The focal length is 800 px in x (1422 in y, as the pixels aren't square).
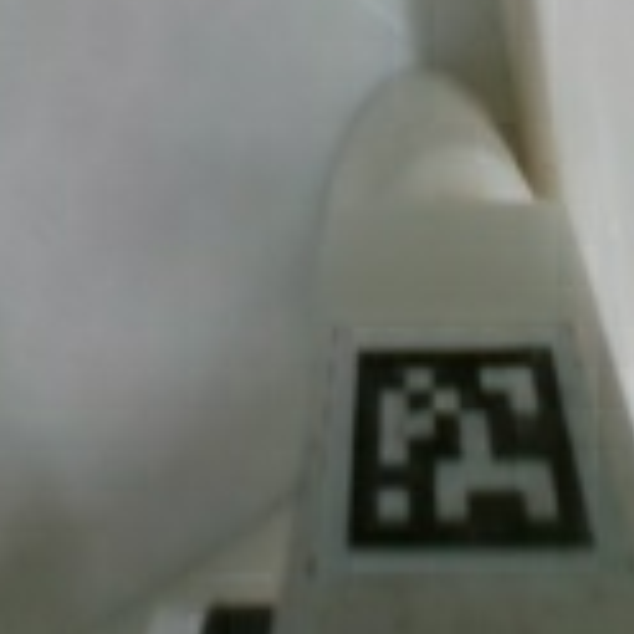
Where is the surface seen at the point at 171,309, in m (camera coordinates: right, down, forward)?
(-0.024, -0.001, 0.140)

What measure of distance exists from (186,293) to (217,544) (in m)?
0.028

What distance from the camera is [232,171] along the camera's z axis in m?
0.135

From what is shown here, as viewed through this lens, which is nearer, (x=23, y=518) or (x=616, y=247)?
(x=616, y=247)

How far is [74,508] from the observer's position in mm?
148

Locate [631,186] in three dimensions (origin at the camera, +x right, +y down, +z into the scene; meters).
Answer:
(0.045, -0.010, 0.111)

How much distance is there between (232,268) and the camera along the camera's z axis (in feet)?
0.457

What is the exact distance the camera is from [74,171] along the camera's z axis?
134 mm

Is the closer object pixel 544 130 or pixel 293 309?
pixel 544 130

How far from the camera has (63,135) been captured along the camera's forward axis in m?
0.133

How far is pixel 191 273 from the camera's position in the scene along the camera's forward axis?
0.139 m

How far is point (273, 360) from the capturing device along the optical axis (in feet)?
0.470

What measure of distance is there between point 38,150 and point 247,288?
0.115 feet

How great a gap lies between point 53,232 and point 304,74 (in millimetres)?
43

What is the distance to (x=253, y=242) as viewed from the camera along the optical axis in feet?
0.454

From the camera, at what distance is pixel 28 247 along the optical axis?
0.137 meters

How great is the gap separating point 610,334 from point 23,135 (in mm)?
93

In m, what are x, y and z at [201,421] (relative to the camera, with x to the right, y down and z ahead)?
(-0.020, 0.010, 0.145)

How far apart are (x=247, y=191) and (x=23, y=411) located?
0.044 m
